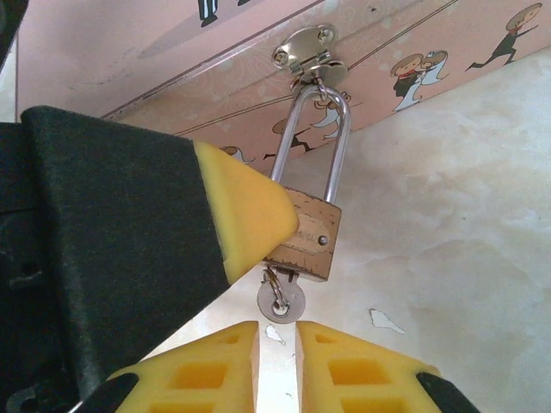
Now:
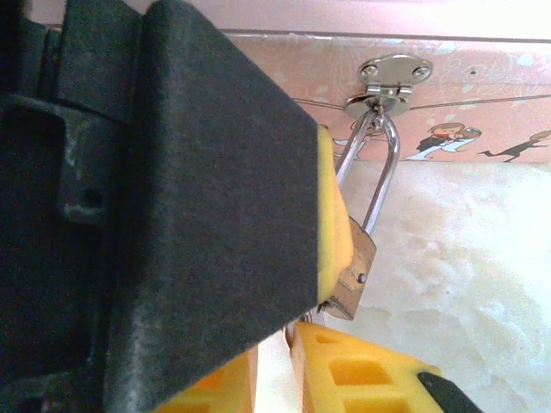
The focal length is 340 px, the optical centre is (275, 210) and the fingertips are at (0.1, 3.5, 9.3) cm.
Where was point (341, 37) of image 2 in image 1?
[240, 45]
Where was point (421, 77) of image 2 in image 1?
[329, 39]
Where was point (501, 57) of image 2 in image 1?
out of view
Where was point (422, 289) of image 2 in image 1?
[435, 224]
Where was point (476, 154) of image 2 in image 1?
[465, 71]
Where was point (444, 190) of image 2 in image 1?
[432, 121]
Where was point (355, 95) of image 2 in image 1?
[293, 80]
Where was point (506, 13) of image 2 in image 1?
out of view
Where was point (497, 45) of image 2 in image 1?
out of view
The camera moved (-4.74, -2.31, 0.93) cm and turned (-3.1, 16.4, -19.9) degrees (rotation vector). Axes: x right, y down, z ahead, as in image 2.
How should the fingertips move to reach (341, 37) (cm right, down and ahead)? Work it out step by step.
In image 1: (240, 45)
Lens distortion: small
Without the rotation = (240, 45) rotated by (3.1, -16.4, 19.9) degrees = (204, -7)
Parallax in x = 204 - 341 = -137 px
Pixels from centre = 204 - 275 = -71 px
Depth = (focal length · move right - pixels from centre · move ahead) / parallax = (340 · (-4.74) - (-71) · 0.93) / (-137) = (-1611.6 - (-66.03)) / (-137) = -1545.57 / (-137) = 11.3 cm
Right of the camera = (x - centre x) · depth / focal length = (341 - 275) · 11.3 / 340 = 2.2 cm
Down from the camera = (y - centre y) · depth / focal length = (37 - 210) · 11.3 / 340 = -5.7 cm
Offset = (right, down, depth) - fingertips = (2.2, -5.7, 11.3) - (0.1, 3.5, 9.3) = (2.1, -9.2, 2.0) cm
Would the fingertips close on that exact spot? no
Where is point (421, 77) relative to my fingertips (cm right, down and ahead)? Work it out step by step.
In image 1: (329, 39)
Lens distortion: small
Without the rotation = (329, 39) rotated by (3.1, -16.4, 19.9) degrees = (291, 33)
Parallax in x = 291 - 421 = -130 px
Pixels from centre = 291 - 275 = 16 px
Depth = (focal length · move right - pixels from centre · move ahead) / parallax = (340 · (-4.74) - 16 · 0.93) / (-130) = (-1611.6 - 14.88) / (-130) = -1626.48 / (-130) = 12.5 cm
Right of the camera = (x - centre x) · depth / focal length = (421 - 275) · 12.5 / 340 = 5.4 cm
Down from the camera = (y - centre y) · depth / focal length = (77 - 210) · 12.5 / 340 = -4.9 cm
Offset = (right, down, depth) - fingertips = (5.4, -4.9, 12.5) - (0.1, 3.5, 9.3) = (5.3, -8.4, 3.2) cm
Would the fingertips close on that exact spot? no
